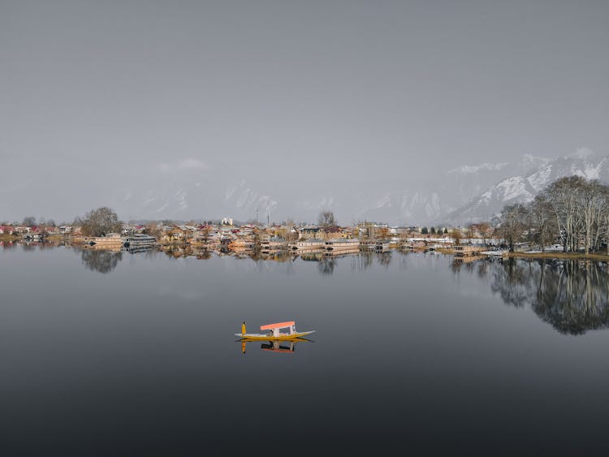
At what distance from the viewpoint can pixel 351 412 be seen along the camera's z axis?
712 inches

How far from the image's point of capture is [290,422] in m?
17.3

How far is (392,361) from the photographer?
981 inches

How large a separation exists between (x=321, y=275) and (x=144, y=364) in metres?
46.5

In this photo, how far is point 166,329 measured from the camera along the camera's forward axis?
106ft

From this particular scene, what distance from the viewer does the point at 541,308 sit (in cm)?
4134

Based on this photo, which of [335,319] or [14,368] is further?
[335,319]

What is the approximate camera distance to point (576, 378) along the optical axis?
22.3 meters

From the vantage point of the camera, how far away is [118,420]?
57.0 ft

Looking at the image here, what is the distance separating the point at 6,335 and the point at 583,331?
1780 inches

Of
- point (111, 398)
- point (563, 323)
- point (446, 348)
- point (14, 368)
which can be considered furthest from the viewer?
point (563, 323)

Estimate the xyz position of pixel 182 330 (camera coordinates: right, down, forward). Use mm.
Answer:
(-9802, 8206, 32094)

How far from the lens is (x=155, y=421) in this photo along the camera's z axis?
17.2 m

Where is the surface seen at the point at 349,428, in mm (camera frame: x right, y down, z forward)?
(1887, 8362, 16750)

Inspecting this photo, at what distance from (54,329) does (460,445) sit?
31.9 m

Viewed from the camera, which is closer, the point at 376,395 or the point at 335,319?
the point at 376,395

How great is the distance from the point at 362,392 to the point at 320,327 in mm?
13270

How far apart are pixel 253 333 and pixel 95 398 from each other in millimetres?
13466

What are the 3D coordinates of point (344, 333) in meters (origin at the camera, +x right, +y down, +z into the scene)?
(3.18, 8.29, 31.66)

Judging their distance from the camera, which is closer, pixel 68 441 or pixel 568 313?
pixel 68 441

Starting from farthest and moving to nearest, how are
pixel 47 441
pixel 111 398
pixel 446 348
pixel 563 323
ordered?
pixel 563 323 → pixel 446 348 → pixel 111 398 → pixel 47 441

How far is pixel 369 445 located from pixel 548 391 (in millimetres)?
11164

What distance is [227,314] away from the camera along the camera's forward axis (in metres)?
38.2
